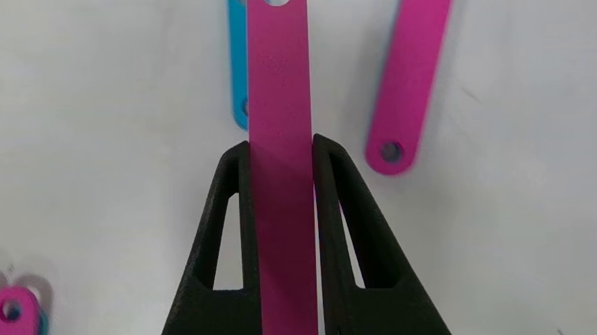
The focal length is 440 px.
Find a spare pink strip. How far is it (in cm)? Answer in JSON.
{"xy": [412, 47], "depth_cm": 17.6}
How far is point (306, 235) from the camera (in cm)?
12.5
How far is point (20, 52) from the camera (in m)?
0.198
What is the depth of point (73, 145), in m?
0.191
